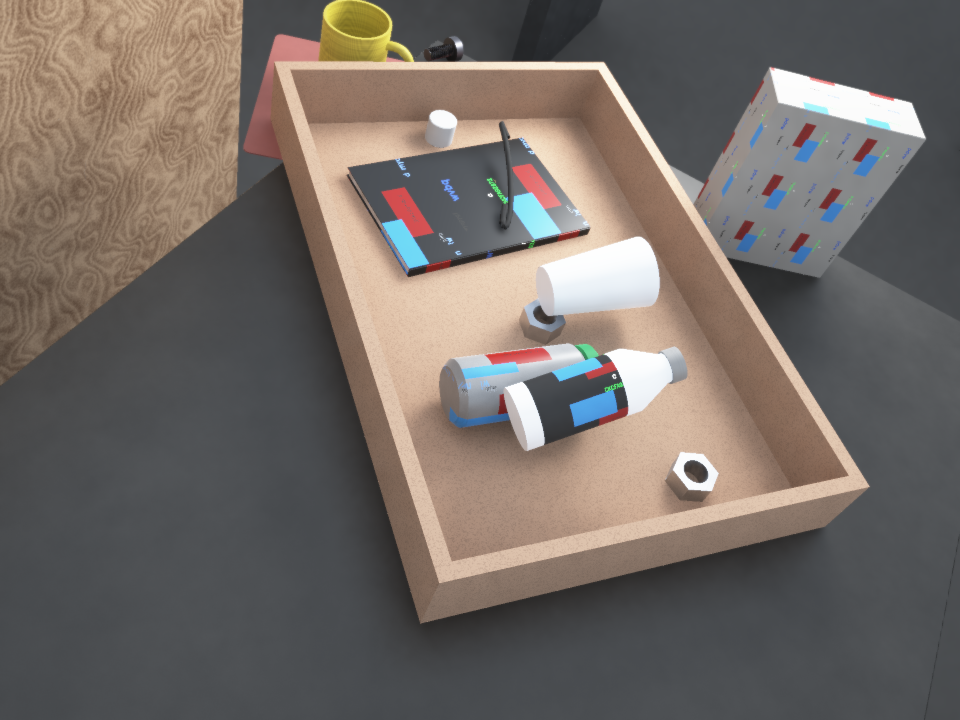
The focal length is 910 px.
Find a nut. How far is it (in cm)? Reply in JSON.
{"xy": [538, 328], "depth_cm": 88.8}
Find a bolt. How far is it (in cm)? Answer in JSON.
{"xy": [446, 50], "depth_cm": 114.4}
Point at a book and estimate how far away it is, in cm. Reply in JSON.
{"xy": [464, 205], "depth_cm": 98.4}
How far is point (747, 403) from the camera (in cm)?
91.1
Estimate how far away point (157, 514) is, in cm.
70.7
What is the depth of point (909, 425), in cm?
95.9
